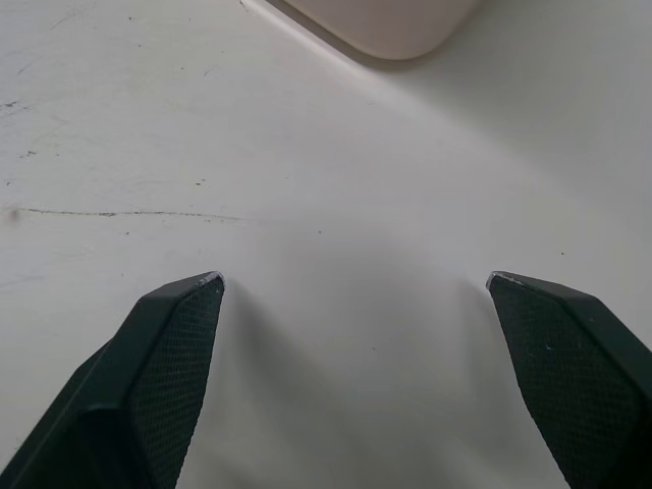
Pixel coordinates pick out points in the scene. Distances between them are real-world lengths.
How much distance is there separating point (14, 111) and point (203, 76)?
0.184ft

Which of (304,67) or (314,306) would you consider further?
(304,67)

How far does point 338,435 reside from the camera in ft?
0.334

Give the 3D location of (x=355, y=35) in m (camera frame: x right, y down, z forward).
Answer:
(0.010, -0.069, 0.132)

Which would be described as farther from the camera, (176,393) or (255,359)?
(255,359)

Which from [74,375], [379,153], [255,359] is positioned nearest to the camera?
[74,375]

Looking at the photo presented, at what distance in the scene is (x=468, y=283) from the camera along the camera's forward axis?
0.385ft

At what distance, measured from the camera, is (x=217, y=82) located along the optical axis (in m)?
0.129

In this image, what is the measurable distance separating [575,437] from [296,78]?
0.122 meters

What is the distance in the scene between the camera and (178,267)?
0.112m

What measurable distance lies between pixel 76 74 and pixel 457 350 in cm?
14.2

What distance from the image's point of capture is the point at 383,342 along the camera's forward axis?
0.360ft

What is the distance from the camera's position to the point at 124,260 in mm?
111

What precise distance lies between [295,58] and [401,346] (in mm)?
100

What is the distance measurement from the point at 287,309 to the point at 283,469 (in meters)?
0.040

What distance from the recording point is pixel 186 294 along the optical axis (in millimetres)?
78

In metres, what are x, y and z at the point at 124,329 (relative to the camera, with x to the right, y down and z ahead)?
(-0.034, 0.015, 0.067)

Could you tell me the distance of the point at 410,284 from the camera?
0.115m

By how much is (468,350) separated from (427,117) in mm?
75

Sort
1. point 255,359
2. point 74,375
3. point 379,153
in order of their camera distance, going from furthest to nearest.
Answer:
point 379,153, point 255,359, point 74,375

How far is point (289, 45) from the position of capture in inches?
5.31

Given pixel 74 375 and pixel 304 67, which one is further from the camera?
pixel 304 67

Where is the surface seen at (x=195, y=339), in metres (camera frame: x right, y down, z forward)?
(-0.027, 0.020, 0.082)
